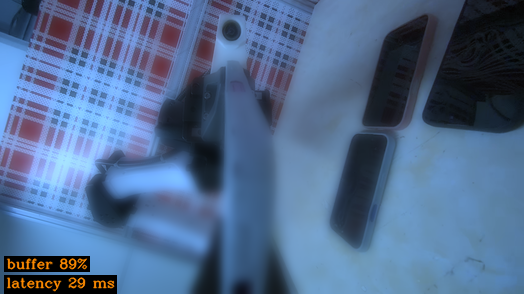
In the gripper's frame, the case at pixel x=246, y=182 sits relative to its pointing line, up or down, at 5.1 cm up.
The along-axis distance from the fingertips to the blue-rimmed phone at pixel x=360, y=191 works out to 15.1 cm.
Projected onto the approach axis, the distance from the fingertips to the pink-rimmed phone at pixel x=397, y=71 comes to 22.1 cm.
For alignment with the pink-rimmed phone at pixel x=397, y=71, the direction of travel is right.
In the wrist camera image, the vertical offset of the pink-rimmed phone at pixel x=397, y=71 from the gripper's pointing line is 1.9 cm up.
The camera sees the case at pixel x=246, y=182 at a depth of 5.3 cm.
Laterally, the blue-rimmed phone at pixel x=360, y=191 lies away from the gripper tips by 17.6 cm to the right.
